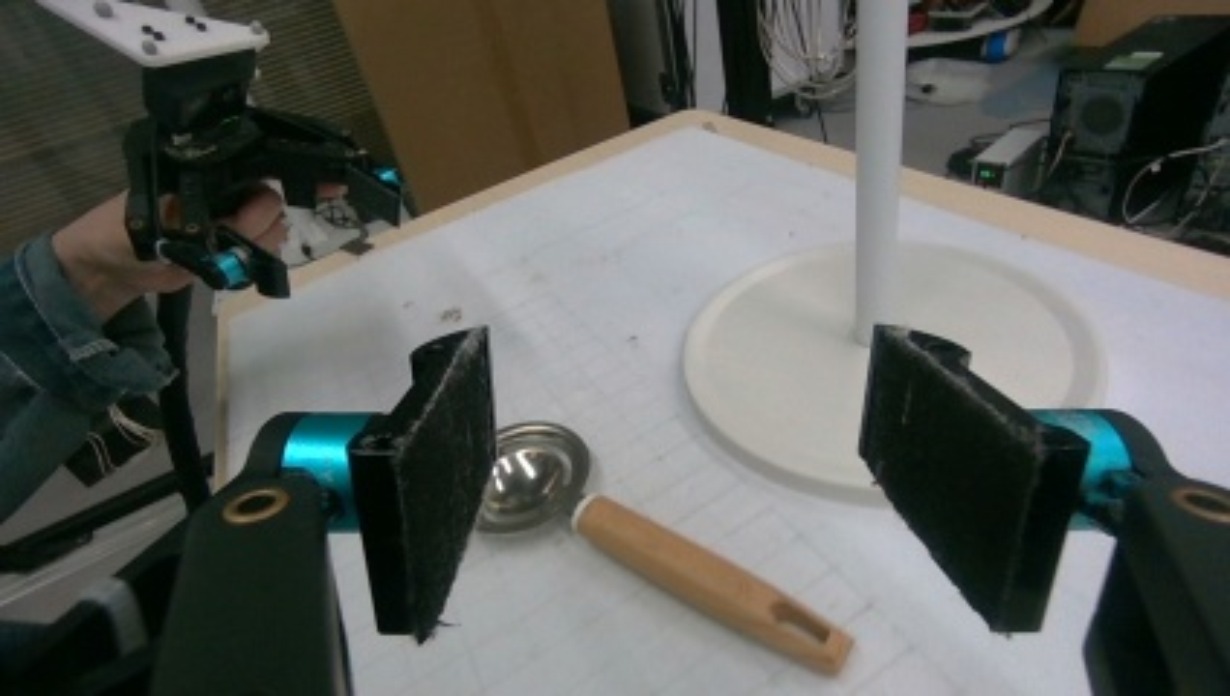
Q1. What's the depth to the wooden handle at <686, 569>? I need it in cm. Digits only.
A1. 24.8

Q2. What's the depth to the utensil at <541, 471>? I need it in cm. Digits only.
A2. 31.8

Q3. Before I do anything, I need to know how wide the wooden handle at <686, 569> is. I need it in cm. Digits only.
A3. 2.0

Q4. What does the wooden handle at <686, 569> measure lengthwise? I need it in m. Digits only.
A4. 0.119

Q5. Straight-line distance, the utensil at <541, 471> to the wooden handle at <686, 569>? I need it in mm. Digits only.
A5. 99

